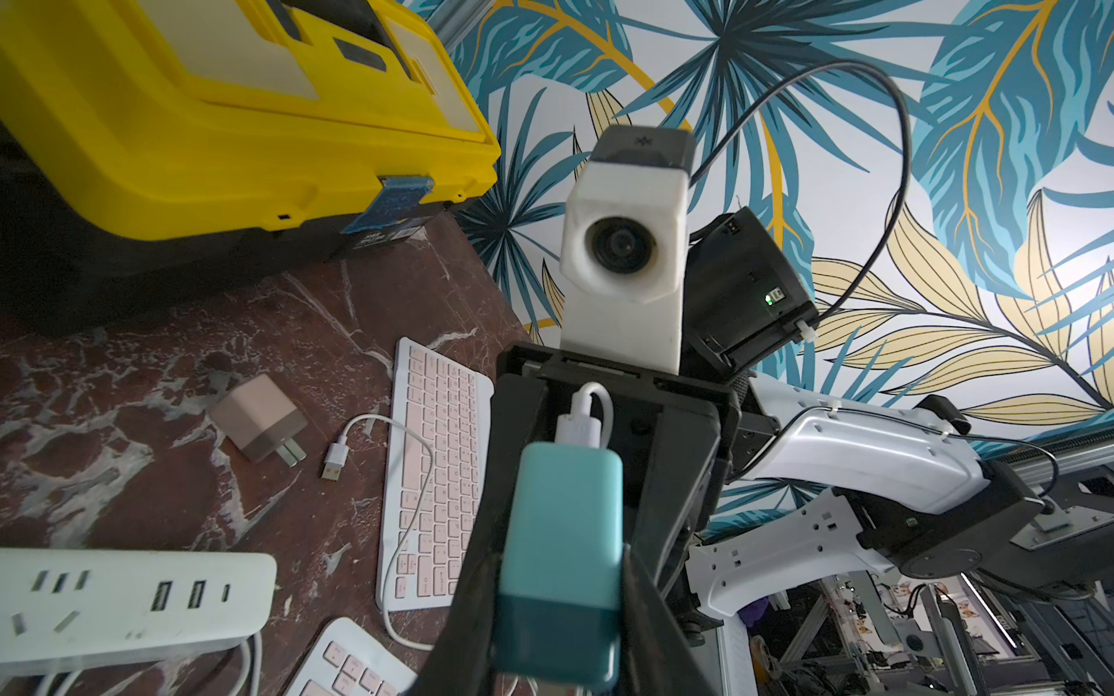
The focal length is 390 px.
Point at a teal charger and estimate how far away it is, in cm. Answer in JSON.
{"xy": [559, 612], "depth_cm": 7.8}
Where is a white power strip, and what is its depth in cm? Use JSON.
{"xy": [191, 607], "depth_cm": 20.3}
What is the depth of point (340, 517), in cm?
30.9
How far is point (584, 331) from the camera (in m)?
0.155
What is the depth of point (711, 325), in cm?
20.7
